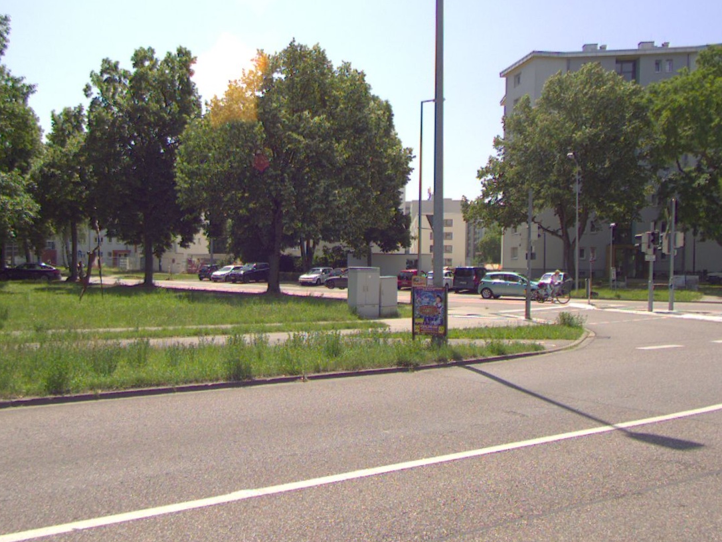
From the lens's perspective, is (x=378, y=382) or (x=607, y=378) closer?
(x=378, y=382)

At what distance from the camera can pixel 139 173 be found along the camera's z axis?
35011 mm

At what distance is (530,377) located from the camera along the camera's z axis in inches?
380

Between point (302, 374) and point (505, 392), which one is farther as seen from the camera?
point (302, 374)

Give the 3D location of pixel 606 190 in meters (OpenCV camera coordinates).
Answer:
(18.44, -5.90, 53.51)

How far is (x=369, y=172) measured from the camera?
31.4m

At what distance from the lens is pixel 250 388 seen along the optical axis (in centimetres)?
849

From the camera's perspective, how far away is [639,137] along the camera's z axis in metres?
61.3

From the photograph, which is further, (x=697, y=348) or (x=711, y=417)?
(x=697, y=348)

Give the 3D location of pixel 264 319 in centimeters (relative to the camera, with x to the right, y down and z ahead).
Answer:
(-264, 125, 1738)

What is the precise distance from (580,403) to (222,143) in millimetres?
25486

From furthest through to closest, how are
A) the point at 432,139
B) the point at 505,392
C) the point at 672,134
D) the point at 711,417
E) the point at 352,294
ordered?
the point at 672,134
the point at 352,294
the point at 432,139
the point at 505,392
the point at 711,417

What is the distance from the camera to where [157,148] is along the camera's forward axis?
3543 centimetres

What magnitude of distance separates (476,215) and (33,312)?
162 ft

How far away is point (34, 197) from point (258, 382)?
37.7 metres

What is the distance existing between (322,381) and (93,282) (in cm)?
2883

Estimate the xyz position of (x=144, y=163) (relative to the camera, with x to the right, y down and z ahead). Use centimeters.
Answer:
(-1213, -581, 3522)

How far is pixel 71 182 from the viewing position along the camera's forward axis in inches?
1588

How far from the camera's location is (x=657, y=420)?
7211mm

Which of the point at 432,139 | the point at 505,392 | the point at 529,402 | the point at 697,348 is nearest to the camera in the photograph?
the point at 529,402

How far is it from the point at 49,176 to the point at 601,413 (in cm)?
3657

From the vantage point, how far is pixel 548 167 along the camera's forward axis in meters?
57.9

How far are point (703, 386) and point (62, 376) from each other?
8100 mm
